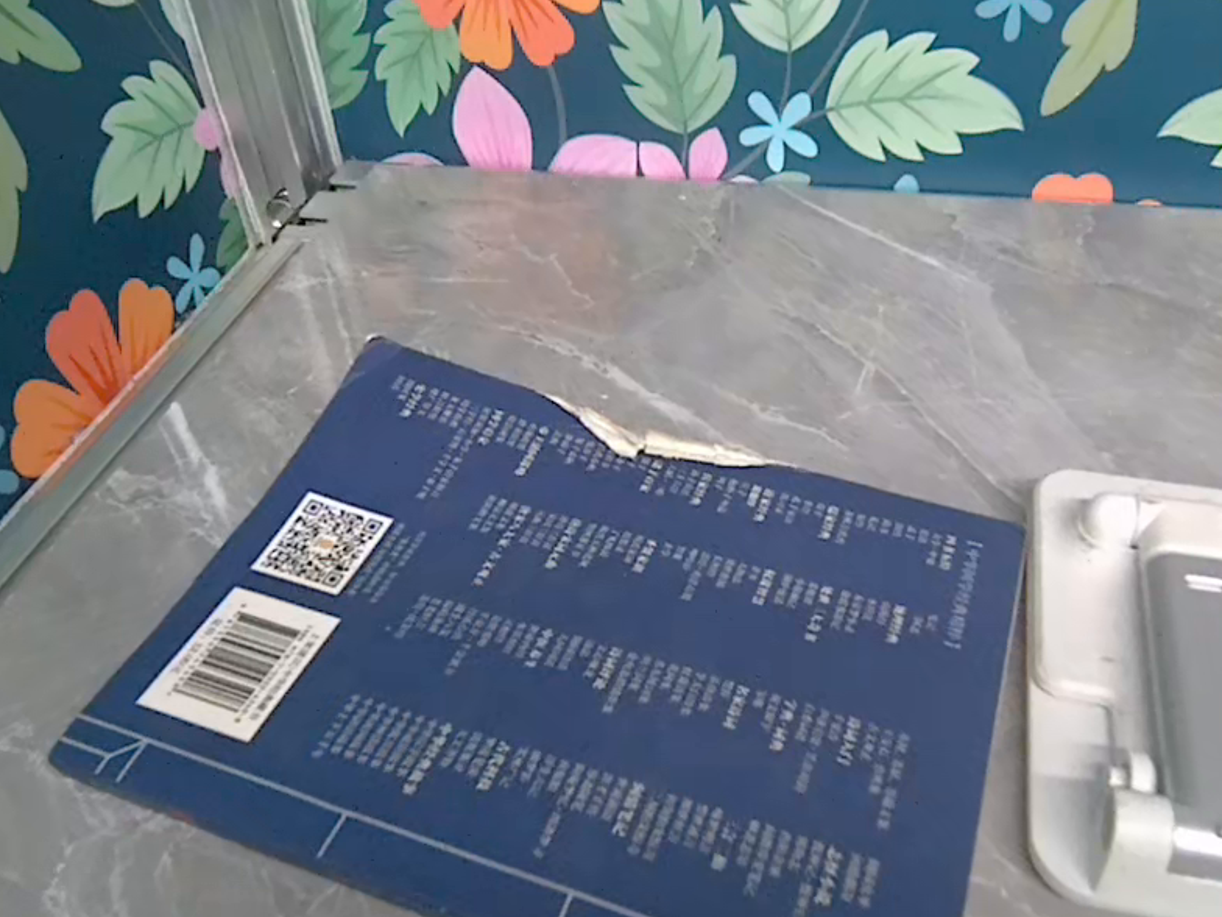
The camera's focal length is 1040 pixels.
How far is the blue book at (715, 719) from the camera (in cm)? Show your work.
Physical size ≈ 18.5 cm
Opposite edges: (235, 535), (978, 821)
Apparent size = √((978 − 235)² + (821 − 535)²) = 796 px
Distance = focal length × physical size ÷ apparent size = 1040 × 18.5 ÷ 796 = 24.2 cm
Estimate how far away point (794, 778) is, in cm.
20.9
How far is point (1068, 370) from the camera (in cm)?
32.4
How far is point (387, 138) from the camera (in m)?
0.481
